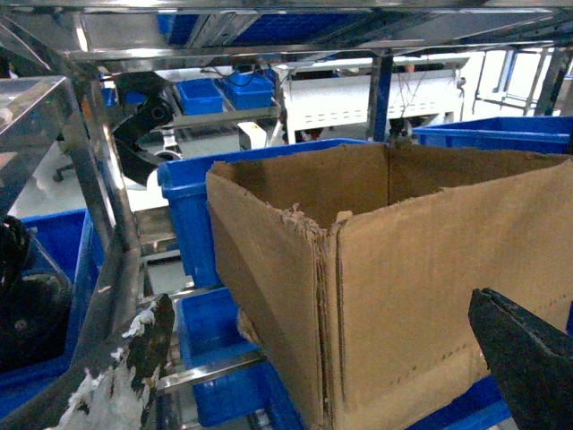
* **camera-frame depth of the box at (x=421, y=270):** 26.2 cm.
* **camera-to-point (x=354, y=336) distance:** 24.9 cm.
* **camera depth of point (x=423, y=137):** 98.8 cm.
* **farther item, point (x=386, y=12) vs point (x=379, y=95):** Point (x=379, y=95).
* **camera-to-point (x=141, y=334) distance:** 8.0 cm.
